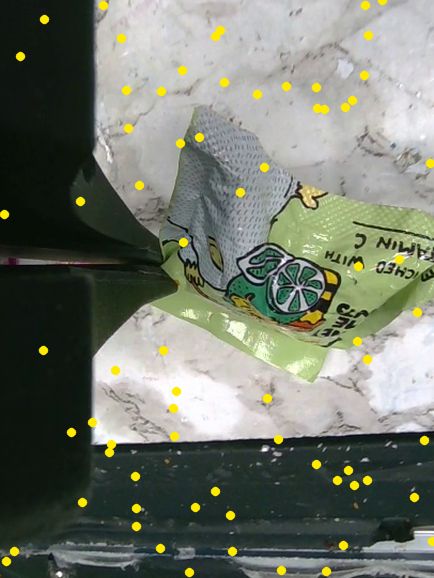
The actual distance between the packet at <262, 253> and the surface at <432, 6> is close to 11 cm.
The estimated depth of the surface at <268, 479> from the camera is 20 cm.
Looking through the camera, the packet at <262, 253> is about 11 cm away.
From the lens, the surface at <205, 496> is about 21 cm away.
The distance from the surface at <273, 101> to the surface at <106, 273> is 11 cm.
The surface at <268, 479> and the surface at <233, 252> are 14 cm apart.
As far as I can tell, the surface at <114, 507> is 23 cm from the camera.
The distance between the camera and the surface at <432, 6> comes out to 14 cm.
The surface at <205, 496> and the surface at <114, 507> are 5 cm apart.
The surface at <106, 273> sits 9 cm from the camera.
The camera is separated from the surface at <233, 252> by 11 cm.
